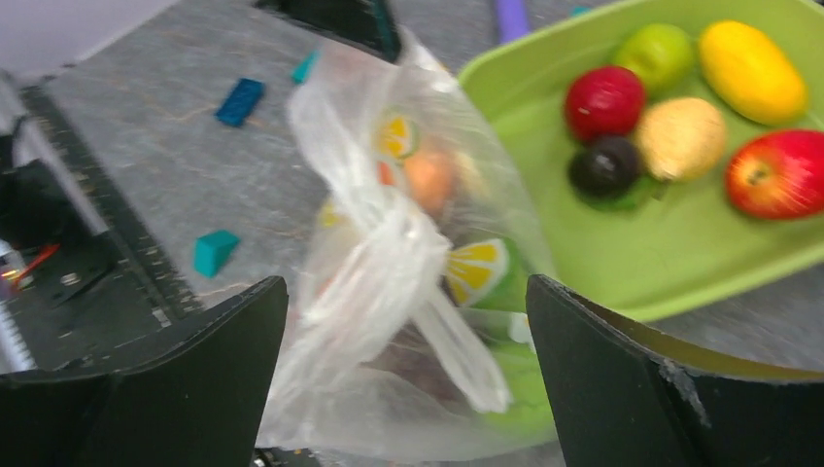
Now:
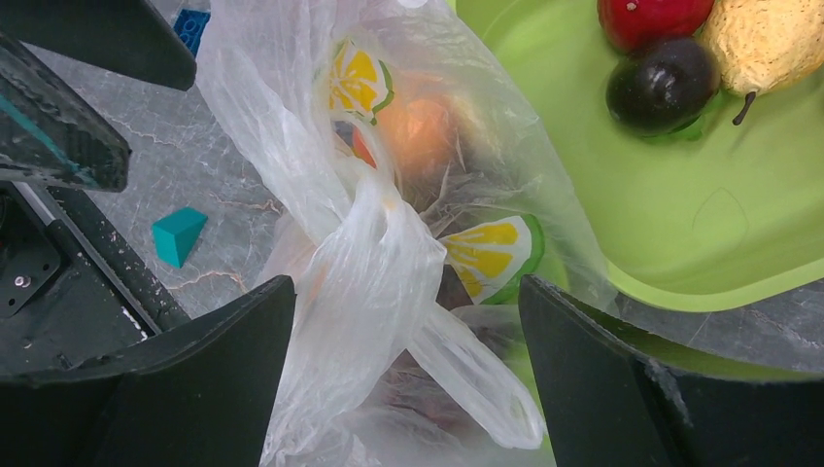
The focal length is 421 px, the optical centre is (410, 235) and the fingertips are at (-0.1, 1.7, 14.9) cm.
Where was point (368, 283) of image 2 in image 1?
[396, 263]
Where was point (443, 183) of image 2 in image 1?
[446, 212]
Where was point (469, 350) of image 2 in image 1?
[460, 328]
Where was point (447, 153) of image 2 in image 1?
[451, 192]
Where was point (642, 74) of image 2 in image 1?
[592, 158]
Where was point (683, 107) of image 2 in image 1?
[620, 184]
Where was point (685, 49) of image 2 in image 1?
[620, 144]
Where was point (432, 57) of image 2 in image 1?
[449, 124]
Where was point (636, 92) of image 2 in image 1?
[587, 171]
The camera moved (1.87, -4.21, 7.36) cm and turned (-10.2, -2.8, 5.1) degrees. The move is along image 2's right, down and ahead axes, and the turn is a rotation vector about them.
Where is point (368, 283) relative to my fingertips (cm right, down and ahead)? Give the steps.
Match in image 1: (396, 263)
Lens distortion: small
With the camera's turn undone = (396, 263) rotated by (10.2, 2.8, -5.1) degrees = (416, 188)
Shift in y = 188 - 283 = -95 px
Pixels from centre = 188 - 235 = -47 px
Depth = (focal length * move down - pixels from centre * move ahead) / shift = (421 * (-4.21) - (-47) * 7.36) / (-95) = (-1772.41 - (-345.92)) / (-95) = -1426.49 / (-95) = 15.0 cm
Right of the camera = (x - centre x) * depth / focal length = (368 - 410) * 15.0 / 421 = -1.5 cm
Down from the camera = (y - centre y) * depth / focal length = (283 - 235) * 15.0 / 421 = 1.7 cm
From the fingertips = (right, down, depth) - fingertips = (-1.5, 1.7, 15.0) - (-0.1, 1.7, 14.9) = (-1.4, 0.0, 0.1) cm
If I closed now, would that point be between the fingertips? yes
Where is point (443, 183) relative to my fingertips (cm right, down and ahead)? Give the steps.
Match in image 1: (446, 212)
Lens distortion: small
With the camera's turn undone = (446, 212) rotated by (10.2, 2.8, -5.1) degrees = (462, 131)
Shift in y = 131 - 183 = -52 px
Pixels from centre = 131 - 235 = -104 px
Depth = (focal length * move down - pixels from centre * move ahead) / shift = (421 * (-4.21) - (-104) * 7.36) / (-52) = (-1772.41 - (-765.44)) / (-52) = -1006.97 / (-52) = 19.4 cm
Right of the camera = (x - centre x) * depth / focal length = (443 - 410) * 19.4 / 421 = 1.5 cm
Down from the camera = (y - centre y) * depth / focal length = (183 - 235) * 19.4 / 421 = -2.4 cm
From the fingertips = (right, down, depth) - fingertips = (1.5, -2.4, 19.4) - (-0.1, 1.7, 14.9) = (1.6, -4.1, 4.5) cm
If I closed now, would that point be between the fingertips? no
